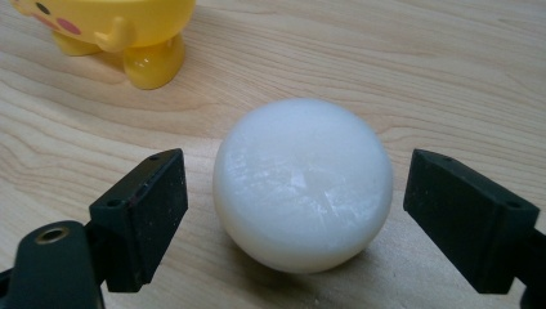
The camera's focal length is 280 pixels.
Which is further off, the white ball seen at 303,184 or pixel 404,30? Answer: Pixel 404,30.
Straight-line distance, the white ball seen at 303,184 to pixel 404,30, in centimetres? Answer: About 16.7 cm.
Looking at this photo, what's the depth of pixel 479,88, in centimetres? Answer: About 16.9 cm.
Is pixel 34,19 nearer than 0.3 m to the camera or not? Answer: Yes.
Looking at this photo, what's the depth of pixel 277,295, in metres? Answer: About 0.108 m.
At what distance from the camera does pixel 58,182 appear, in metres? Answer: About 0.132 m.
